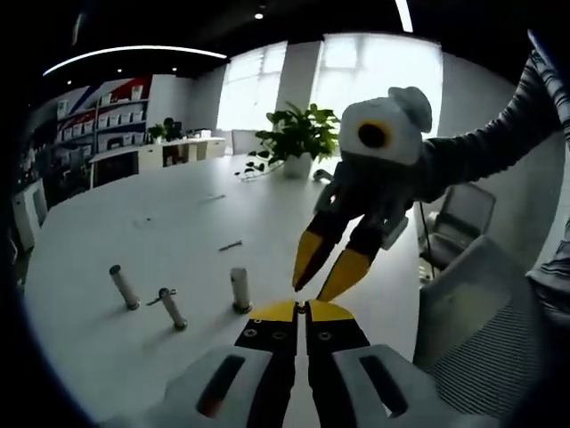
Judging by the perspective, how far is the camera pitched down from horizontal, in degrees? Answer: 25
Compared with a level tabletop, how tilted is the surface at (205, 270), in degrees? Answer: 0
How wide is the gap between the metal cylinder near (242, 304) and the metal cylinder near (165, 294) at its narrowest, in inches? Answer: 2.7
